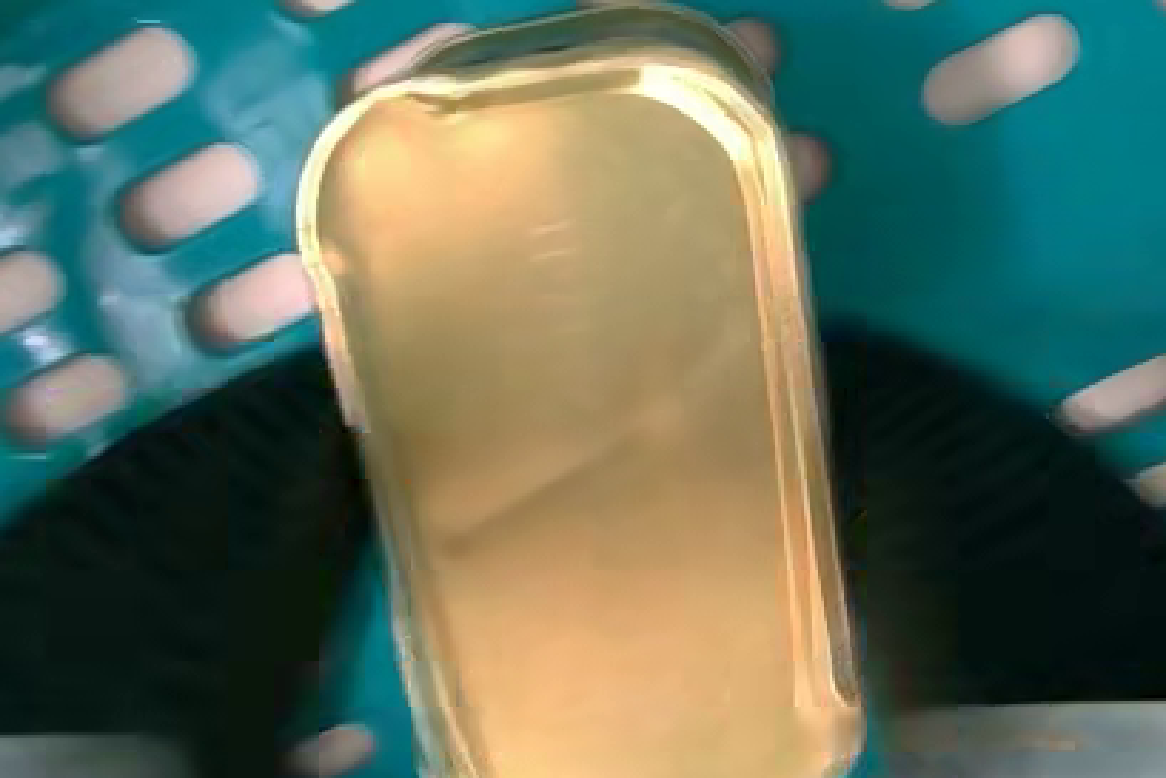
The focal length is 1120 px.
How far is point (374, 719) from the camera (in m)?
0.187
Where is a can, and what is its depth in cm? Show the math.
Pixel: (548, 226)
Edges: (369, 477), (820, 390)
Size in the image = sqrt((820 - 369)**2 + (477 - 390)**2) = 459 px
Real size ~ 4.7 cm
Depth = focal length * real size / size in the image = 1120 * 4.7 / 459 = 11.5 cm
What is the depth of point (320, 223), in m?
0.107
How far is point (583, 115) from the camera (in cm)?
10.4
